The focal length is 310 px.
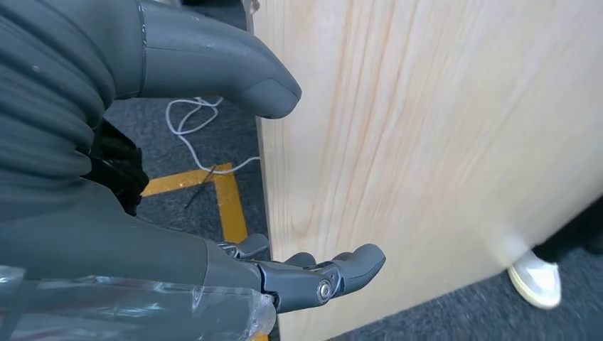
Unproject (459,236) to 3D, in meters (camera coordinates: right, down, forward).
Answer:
(0.225, 0.087, 0.431)

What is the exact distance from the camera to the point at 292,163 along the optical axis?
20.2 centimetres

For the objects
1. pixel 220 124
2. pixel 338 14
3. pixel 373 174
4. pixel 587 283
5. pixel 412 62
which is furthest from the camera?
pixel 220 124

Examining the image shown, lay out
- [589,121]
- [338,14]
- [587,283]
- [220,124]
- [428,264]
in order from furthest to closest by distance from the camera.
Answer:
[220,124] → [587,283] → [428,264] → [589,121] → [338,14]

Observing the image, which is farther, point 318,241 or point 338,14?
point 318,241

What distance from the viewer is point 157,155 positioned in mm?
967

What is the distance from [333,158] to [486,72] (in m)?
0.115

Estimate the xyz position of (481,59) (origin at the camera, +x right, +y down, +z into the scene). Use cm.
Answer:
(11.3, -7.3, 19.0)

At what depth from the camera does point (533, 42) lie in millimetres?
195

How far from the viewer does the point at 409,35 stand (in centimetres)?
15.9

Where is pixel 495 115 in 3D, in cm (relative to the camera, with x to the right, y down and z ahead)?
(15.6, -4.7, 24.2)

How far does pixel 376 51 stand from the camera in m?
0.160

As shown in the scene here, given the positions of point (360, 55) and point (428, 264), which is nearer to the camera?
point (360, 55)

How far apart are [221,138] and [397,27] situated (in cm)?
92.4

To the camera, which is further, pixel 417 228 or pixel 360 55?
pixel 417 228

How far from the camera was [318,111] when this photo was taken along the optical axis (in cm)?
17.7

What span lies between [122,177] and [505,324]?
80.5cm

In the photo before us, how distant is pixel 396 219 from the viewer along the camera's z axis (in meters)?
0.321

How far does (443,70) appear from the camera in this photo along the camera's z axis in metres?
0.187

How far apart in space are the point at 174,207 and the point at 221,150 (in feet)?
0.787

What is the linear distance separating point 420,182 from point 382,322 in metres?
0.501

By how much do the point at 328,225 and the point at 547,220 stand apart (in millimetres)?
480

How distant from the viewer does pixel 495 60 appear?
7.69 inches
